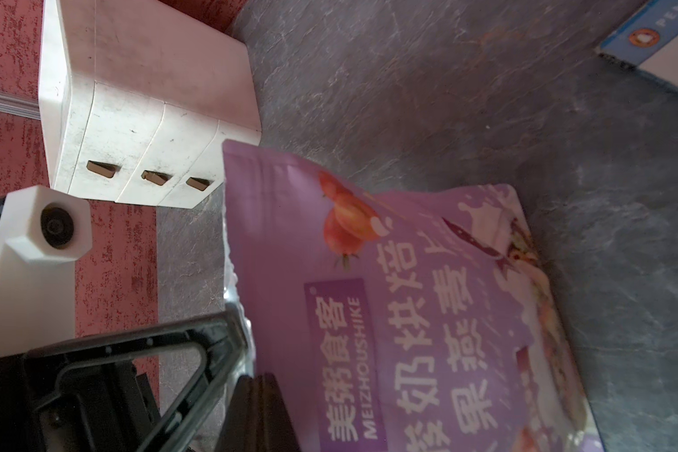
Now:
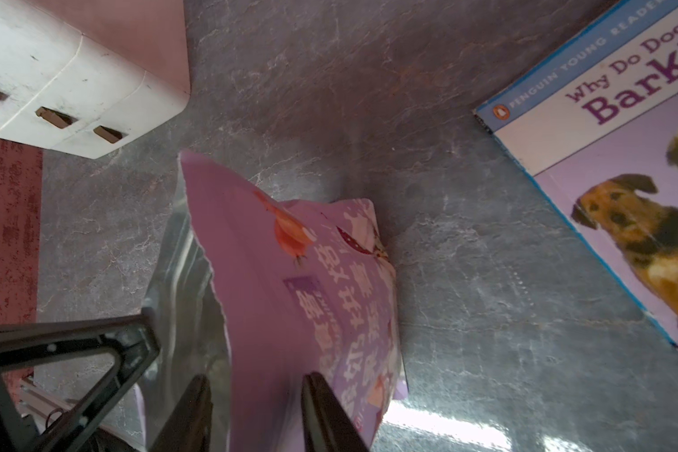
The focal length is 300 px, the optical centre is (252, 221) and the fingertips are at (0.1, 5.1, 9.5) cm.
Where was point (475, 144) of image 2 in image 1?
[612, 90]
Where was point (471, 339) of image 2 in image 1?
[676, 364]
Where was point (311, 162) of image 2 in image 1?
[388, 166]
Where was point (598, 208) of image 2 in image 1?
out of view
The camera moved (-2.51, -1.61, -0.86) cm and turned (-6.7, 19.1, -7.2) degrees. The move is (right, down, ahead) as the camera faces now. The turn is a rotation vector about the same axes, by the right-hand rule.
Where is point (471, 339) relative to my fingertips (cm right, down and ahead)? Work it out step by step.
In image 1: (676, 364)
Lens distortion: small
With the camera's turn undone = (676, 364) rotated by (6.7, -19.1, 7.2) degrees = (446, 320)
Disparity in x = 446 - 471 = -25 px
Pixels from centre = 446 - 252 = 194 px
Depth = (focal length * move right - pixels from centre * move ahead) / disparity = (300 * (-2.51) - 194 * (-0.86)) / (-25) = (-753 - (-166.84)) / (-25) = -586.16 / (-25) = 23.4 cm
Right of the camera ≈ 17.1 cm
Down from the camera ≈ 8.6 cm
Offset = (right, down, depth) - fingertips = (17.1, 8.6, 23.4) - (0.1, 5.1, 9.5) = (17.0, 3.5, 13.9) cm
If I closed now, would that point be between the fingertips? no
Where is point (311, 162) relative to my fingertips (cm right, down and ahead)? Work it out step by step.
In image 1: (388, 166)
Lens distortion: small
With the camera's turn undone = (388, 166) rotated by (6.7, -19.1, 7.2) degrees = (289, 146)
Disparity in x = 289 - 311 = -22 px
Pixels from centre = 289 - 252 = 37 px
Depth = (focal length * move right - pixels from centre * move ahead) / disparity = (300 * (-2.51) - 37 * (-0.86)) / (-22) = (-753 - (-31.82)) / (-22) = -721.18 / (-22) = 32.8 cm
Right of the camera ≈ 6.4 cm
Down from the camera ≈ -6.0 cm
Offset = (right, down, depth) - fingertips = (6.4, -6.0, 32.8) - (0.1, 5.1, 9.5) = (6.3, -11.1, 23.3) cm
If I closed now, would that point be between the fingertips? no
